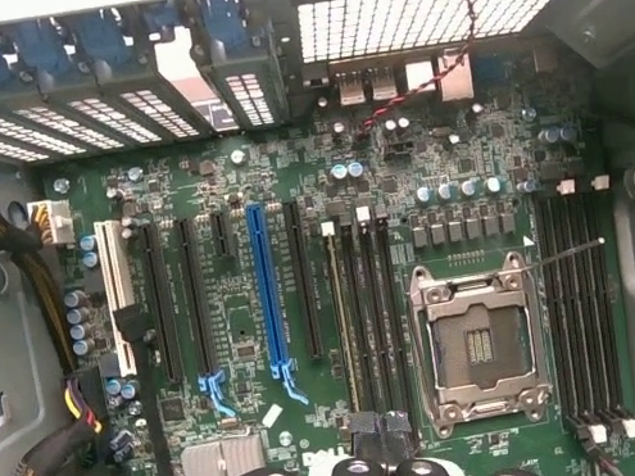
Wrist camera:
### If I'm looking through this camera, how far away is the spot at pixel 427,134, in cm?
Close to 29.5 cm.

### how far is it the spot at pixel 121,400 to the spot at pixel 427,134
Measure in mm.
About 234 mm apart.

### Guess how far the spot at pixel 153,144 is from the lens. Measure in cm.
Looks like 29.1 cm.

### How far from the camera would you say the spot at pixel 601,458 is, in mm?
I'd say 271 mm.

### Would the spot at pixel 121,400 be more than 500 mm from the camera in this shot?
No

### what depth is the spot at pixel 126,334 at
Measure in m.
Estimated at 0.273 m.

